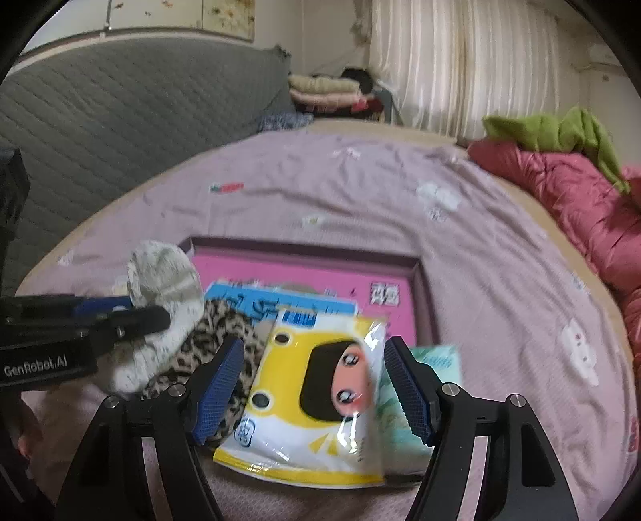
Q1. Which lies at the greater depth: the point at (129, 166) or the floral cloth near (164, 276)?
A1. The more distant is the point at (129, 166).

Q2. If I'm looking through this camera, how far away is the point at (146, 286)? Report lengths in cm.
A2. Somewhere near 13.8 cm.

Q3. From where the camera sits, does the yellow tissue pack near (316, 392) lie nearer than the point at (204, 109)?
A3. Yes.

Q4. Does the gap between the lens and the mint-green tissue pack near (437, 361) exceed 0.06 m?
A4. Yes.

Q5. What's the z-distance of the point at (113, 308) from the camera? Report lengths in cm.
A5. I'd say 12.7 cm.

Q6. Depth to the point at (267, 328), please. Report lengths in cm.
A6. That's 16.6 cm.

